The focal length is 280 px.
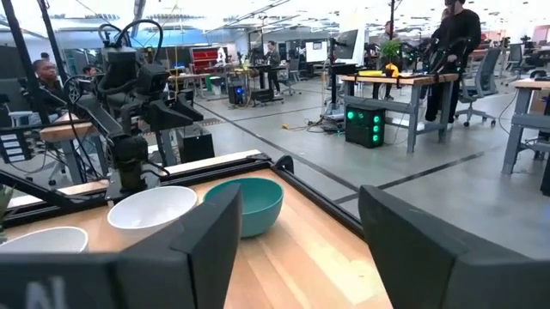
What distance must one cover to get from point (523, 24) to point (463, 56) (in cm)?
213.7

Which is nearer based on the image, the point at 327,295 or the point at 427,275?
the point at 427,275

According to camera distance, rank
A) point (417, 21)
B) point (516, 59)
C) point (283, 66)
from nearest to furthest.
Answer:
1. point (516, 59)
2. point (417, 21)
3. point (283, 66)

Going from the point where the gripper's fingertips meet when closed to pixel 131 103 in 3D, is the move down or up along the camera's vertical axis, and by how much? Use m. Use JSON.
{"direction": "up", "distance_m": 0.110}

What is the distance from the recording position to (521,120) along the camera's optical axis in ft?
8.799

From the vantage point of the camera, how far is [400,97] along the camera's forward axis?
3962 millimetres

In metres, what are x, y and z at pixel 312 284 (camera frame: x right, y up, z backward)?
(0.054, -0.186, -0.391)

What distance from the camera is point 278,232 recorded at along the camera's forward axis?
1.697ft

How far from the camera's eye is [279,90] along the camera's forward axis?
637.6 centimetres

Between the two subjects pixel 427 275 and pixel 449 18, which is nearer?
pixel 427 275

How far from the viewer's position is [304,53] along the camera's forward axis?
18.727ft

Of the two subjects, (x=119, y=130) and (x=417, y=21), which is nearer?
(x=119, y=130)

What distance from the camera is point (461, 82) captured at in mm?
3892

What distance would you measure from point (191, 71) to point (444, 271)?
5706mm

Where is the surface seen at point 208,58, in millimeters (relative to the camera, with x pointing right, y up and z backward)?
(-1280, 1858, -5361)

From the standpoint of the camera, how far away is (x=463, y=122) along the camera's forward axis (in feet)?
14.805

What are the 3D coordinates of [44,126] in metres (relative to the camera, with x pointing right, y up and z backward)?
(-1.528, 0.183, -1.813)

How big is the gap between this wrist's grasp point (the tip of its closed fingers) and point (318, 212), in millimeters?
482

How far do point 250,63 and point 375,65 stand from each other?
2.708m

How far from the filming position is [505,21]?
175.84 inches

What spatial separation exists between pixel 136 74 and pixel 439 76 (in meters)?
3.650

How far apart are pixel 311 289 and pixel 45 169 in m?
3.951

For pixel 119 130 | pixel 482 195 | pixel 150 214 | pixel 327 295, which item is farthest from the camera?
pixel 482 195

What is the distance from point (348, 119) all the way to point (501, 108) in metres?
2.874

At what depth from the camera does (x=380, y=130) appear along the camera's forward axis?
12.254ft

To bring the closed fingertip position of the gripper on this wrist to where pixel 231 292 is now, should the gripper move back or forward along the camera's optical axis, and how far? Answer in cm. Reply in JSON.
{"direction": "forward", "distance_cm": 27.9}

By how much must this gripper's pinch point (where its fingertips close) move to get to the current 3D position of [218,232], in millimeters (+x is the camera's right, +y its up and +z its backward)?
(-26, -4, 31)
